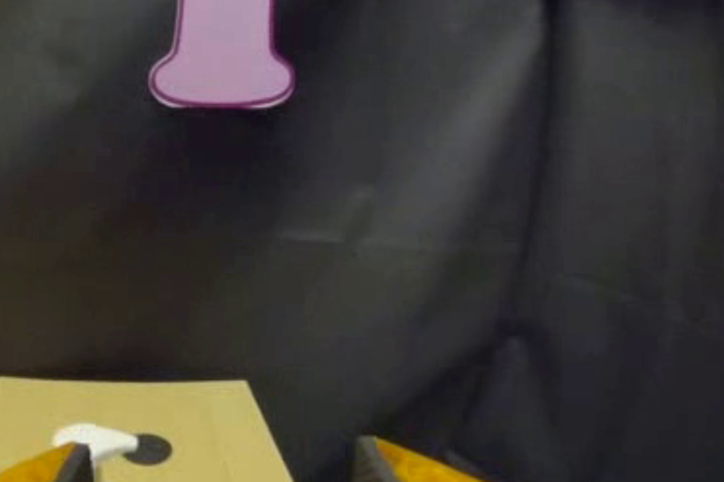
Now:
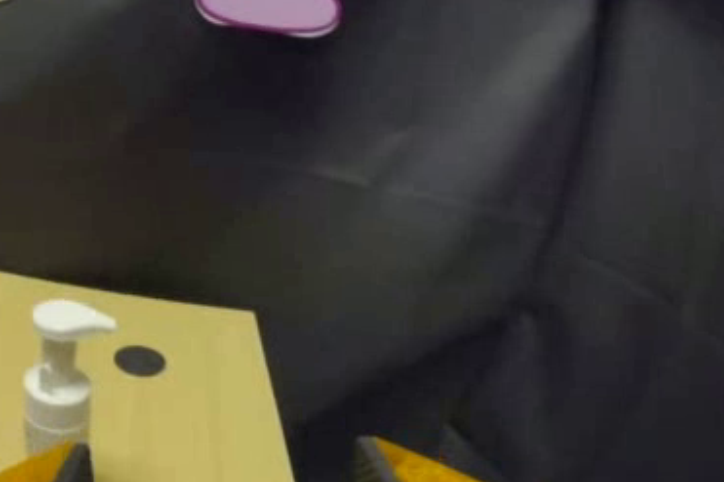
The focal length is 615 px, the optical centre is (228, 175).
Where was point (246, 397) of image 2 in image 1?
[255, 463]
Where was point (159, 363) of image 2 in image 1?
[165, 449]
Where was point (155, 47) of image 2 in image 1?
[112, 137]
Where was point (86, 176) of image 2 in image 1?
[64, 270]
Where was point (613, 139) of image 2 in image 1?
[574, 164]
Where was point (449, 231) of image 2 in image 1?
[427, 275]
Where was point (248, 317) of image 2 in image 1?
[240, 385]
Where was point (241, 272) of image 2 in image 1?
[225, 343]
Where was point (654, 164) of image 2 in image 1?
[618, 184]
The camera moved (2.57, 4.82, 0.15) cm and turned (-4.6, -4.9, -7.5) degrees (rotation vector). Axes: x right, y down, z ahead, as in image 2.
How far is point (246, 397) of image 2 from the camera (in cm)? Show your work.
Match in image 1: (255, 463)
Lens distortion: too large to triangulate
Estimated depth ≈ 63.2 cm
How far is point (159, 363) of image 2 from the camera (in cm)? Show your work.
Match in image 1: (165, 449)
Lens distortion: too large to triangulate
Estimated depth ≈ 66.6 cm
